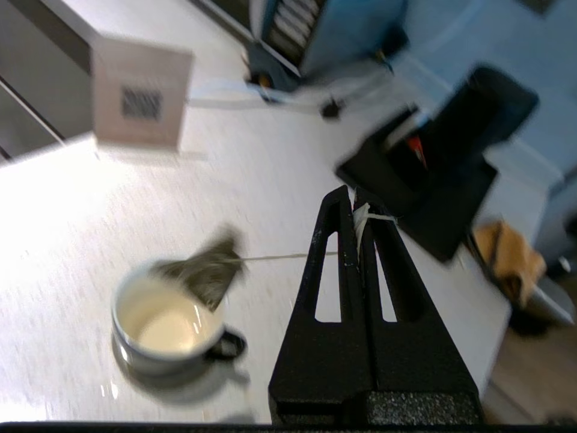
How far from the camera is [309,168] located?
0.62 m

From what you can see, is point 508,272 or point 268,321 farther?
point 508,272

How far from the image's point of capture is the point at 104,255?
429 mm

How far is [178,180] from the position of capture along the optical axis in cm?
51.9

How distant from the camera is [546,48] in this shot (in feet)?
2.47

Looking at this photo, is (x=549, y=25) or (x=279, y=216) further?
(x=549, y=25)

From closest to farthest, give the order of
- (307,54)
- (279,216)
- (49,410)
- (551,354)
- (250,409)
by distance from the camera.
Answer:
(49,410) < (250,409) < (279,216) < (307,54) < (551,354)

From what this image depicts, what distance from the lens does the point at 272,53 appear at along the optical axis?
717 millimetres

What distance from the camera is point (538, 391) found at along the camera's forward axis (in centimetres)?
151.0

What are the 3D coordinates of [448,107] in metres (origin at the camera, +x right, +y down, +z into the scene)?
(0.287, -0.195, 0.678)

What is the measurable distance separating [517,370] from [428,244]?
1331 millimetres

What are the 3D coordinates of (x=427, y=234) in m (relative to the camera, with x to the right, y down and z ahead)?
(0.230, 0.030, 0.627)

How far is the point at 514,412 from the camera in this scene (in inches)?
55.23

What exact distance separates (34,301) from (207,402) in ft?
0.61

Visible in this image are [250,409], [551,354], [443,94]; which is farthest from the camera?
[551,354]

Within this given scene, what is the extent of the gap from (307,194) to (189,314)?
0.27 metres

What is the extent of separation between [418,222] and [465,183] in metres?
0.18

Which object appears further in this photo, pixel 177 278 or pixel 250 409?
pixel 250 409

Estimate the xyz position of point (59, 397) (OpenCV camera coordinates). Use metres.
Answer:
(-0.195, 0.155, 0.344)

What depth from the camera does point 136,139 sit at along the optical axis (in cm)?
50.7

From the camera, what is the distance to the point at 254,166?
1.908ft

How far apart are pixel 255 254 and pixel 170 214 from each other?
113 mm

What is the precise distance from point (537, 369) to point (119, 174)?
1.82 metres
